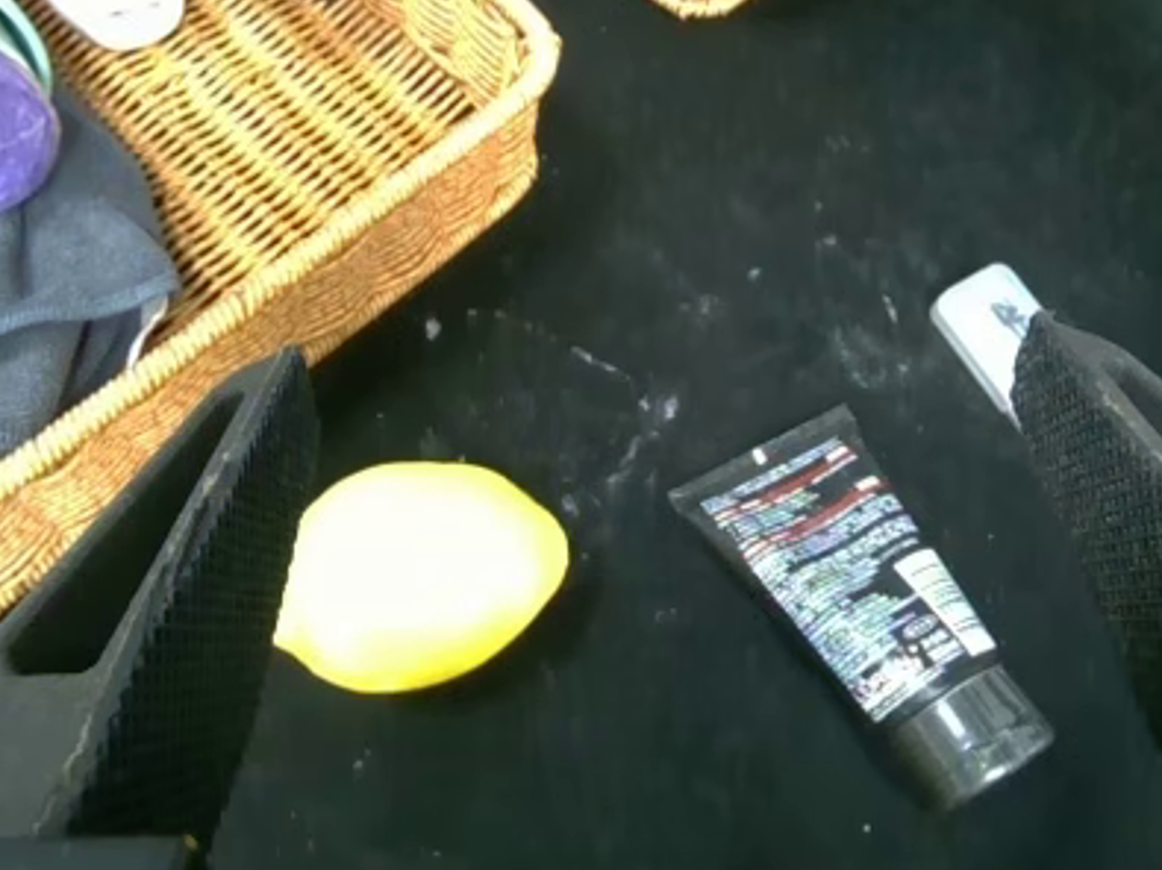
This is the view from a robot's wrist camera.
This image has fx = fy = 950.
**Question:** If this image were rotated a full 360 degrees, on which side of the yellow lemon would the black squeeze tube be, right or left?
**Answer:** Right.

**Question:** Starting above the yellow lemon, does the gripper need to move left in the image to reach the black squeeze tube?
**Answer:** No.

